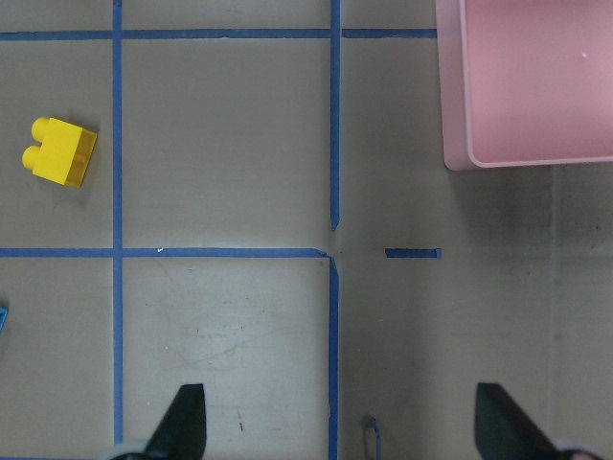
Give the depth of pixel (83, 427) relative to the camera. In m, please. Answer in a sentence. From the viewpoint of this photo, pixel (83, 427) is 0.497 m away.
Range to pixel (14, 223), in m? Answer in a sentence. From the lens, pixel (14, 223) is about 0.495 m away.
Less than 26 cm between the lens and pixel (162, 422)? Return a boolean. True
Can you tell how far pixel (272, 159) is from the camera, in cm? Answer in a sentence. In camera coordinates, pixel (272, 159) has a depth of 48.7 cm.
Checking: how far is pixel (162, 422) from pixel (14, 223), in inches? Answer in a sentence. The distance separating pixel (162, 422) and pixel (14, 223) is roughly 18.8 in.
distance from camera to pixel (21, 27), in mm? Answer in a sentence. The distance from the camera to pixel (21, 27) is 491 mm.
